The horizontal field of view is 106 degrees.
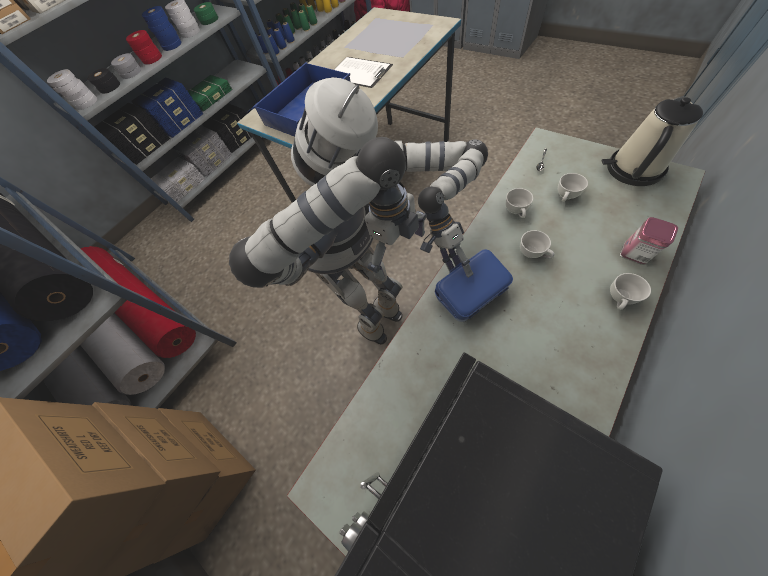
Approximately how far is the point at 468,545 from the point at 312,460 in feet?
1.539

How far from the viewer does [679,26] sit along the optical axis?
2.380m

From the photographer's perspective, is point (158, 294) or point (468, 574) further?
point (158, 294)

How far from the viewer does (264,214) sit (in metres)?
2.365

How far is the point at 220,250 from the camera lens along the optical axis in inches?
88.93

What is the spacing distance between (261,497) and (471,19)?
4097 millimetres

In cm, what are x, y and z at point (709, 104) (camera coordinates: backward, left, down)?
(-152.6, -170.3, -96.0)

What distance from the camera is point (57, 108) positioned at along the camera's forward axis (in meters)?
1.836

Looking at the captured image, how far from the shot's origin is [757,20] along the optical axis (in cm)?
150.9

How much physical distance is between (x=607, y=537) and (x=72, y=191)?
3259 mm

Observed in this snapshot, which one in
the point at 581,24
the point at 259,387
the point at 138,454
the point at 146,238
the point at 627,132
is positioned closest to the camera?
the point at 138,454

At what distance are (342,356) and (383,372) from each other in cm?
91.5

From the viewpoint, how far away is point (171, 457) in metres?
1.149

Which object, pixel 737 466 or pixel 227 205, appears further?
pixel 227 205

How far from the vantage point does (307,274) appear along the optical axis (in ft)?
6.694

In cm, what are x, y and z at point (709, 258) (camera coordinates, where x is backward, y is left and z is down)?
(-78.4, -87.5, -7.9)

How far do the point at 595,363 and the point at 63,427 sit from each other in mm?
1664

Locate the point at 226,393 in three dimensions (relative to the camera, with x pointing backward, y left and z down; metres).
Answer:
(-1.740, 0.939, 0.629)

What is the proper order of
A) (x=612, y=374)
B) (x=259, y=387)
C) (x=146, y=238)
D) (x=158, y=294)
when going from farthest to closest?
(x=146, y=238)
(x=158, y=294)
(x=259, y=387)
(x=612, y=374)

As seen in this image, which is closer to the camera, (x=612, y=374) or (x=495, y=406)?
(x=495, y=406)

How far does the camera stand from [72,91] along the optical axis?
1.642 metres

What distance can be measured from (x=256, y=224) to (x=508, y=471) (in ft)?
7.717

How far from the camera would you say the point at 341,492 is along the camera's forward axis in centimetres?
75.0
